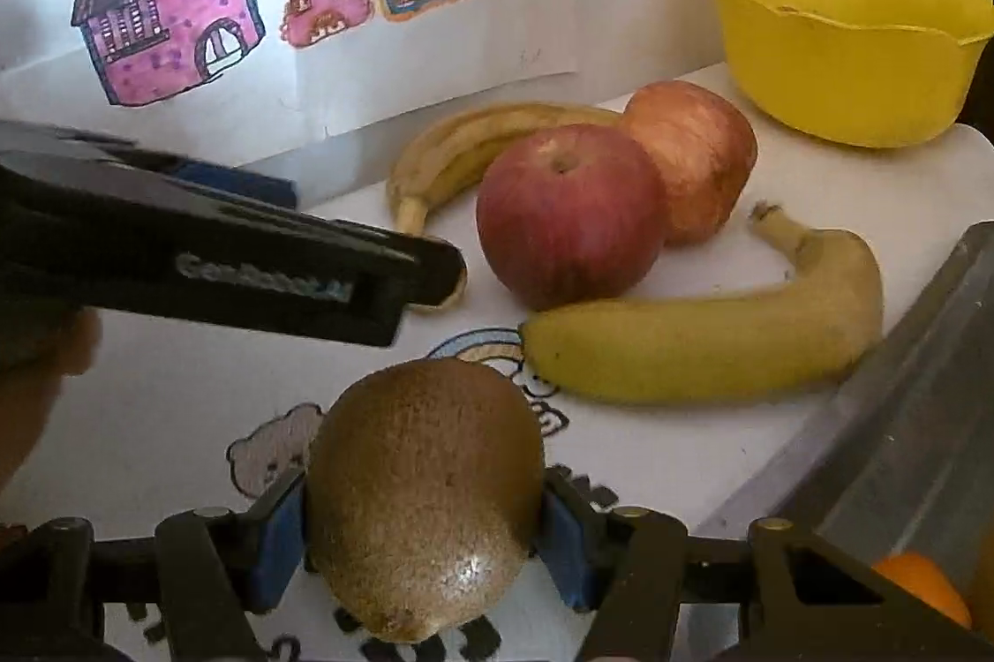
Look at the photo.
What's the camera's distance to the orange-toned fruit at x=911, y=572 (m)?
The orange-toned fruit at x=911, y=572 sits about 0.106 m away.

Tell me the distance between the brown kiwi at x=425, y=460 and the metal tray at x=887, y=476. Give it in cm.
Looks like 14.5 cm.

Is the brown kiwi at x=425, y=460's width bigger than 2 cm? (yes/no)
yes

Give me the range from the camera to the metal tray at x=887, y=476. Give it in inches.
Maybe 6.1 in.

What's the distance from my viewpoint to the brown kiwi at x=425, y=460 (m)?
Somewhere near 0.115 m.

